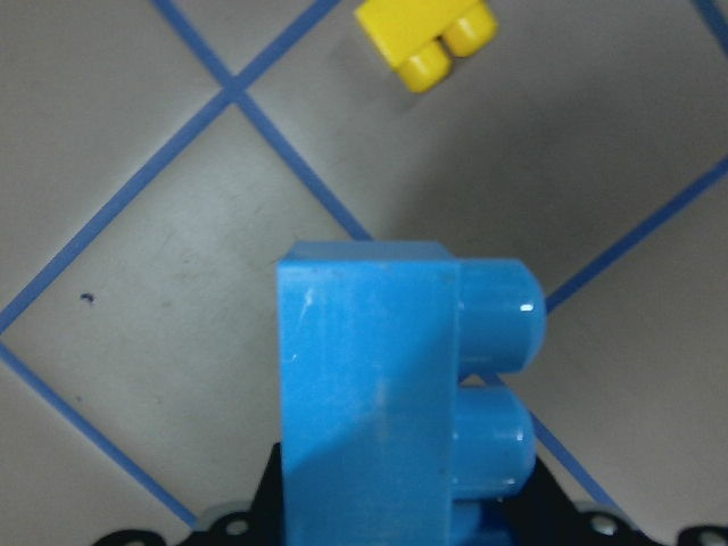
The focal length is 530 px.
[request] Please compare the point at x=474, y=248 and the point at x=476, y=267 and say which is nearer to the camera.
[reply] the point at x=476, y=267
[request] Please compare the point at x=585, y=50 and the point at x=578, y=452 and say which is nearer to the camera.
[reply] the point at x=585, y=50
[request] How much is the distance from the point at x=474, y=248 to the point at x=476, y=267?
[reply] 0.231 m
[request] how far away is the point at x=604, y=159 from the point at x=578, y=452
[reply] 0.208 m
